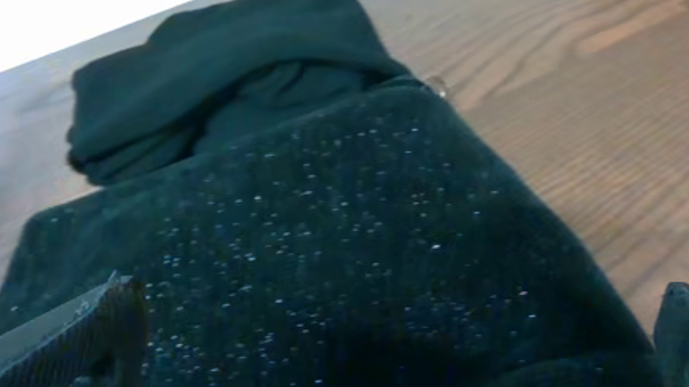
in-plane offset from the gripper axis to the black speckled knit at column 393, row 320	Left 0.3 centimeters / down 7.1 centimeters.
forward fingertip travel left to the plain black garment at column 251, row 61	24.7 centimeters.
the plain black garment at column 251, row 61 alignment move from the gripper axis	Left 9.7 centimeters / down 2.4 centimeters.
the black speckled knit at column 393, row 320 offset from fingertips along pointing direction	7.3 centimeters.
